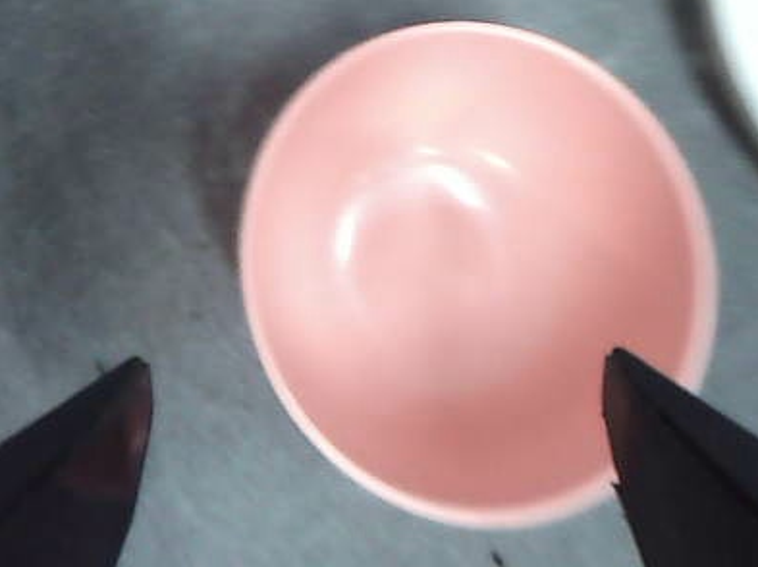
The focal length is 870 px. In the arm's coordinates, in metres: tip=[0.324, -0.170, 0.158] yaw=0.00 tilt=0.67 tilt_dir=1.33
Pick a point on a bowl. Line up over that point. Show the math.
Bowl: pixel (475, 216)
Where the gripper would land: (318, 400)
Error right in the picture ≈ 0.053 m
Error up in the picture ≈ 0.056 m
Picture right, in the arm's axes = (cos(yaw), sin(yaw)) = (cos(0.00), sin(0.00)) = (1.000, 0.000)
Picture up, in the arm's axes = (-sin(yaw), cos(yaw)) = (0.000, 1.000)
Move = error right · picture right + error up · picture up = 0.053 · (1.000, 0.000) + 0.056 · (0.000, 1.000) = (0.053, 0.056) m
Target = tip + move = (0.324, -0.170) + (0.053, 0.056) = (0.377, -0.114) m
Length of the move = √(0.053² + 0.056²) = 0.077 m
Lined up already (within 0.02 m)? 0.077 ≥ 0.02, so no
